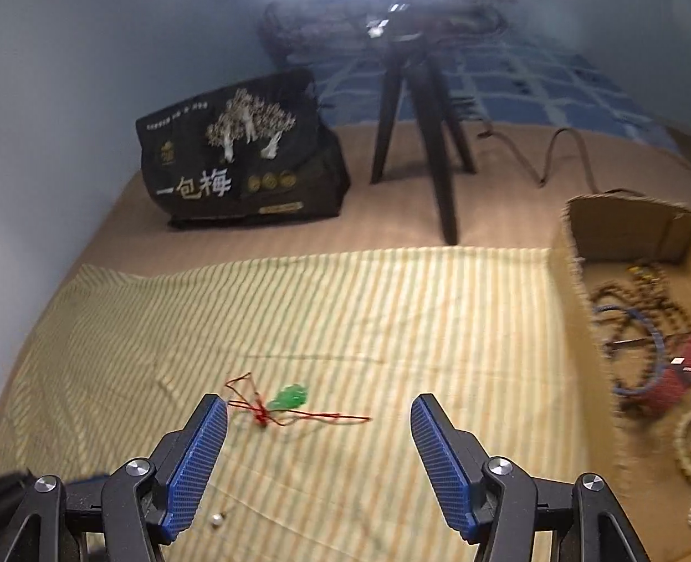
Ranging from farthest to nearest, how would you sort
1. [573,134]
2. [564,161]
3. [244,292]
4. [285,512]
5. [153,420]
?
1. [573,134]
2. [564,161]
3. [244,292]
4. [153,420]
5. [285,512]

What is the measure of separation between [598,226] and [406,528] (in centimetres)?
25.0

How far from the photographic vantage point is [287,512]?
0.170m

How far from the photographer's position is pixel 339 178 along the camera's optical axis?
342 millimetres

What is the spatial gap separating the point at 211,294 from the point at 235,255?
5.4cm

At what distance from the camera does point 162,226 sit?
419mm

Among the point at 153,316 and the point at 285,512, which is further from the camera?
the point at 153,316

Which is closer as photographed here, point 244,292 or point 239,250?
point 244,292

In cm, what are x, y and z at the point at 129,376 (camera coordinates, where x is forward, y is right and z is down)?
(26.3, -20.1, 8.6)

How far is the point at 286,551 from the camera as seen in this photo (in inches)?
6.01

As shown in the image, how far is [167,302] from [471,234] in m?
0.304

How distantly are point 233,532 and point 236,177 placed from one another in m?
0.318

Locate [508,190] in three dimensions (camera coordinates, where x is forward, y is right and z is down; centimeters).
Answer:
(32.0, 17.1, -9.6)

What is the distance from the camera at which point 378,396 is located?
0.211 metres

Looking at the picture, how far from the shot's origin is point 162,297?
0.322 meters

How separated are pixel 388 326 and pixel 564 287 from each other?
5.10 inches

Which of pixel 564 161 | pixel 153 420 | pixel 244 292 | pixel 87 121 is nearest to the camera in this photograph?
pixel 153 420

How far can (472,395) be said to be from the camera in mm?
195

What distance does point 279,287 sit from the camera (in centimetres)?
29.2

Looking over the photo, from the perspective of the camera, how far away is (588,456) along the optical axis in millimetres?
143

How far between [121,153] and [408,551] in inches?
28.38

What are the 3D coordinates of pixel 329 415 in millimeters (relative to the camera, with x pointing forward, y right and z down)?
(206, -10, 86)

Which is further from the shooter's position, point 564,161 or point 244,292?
point 564,161
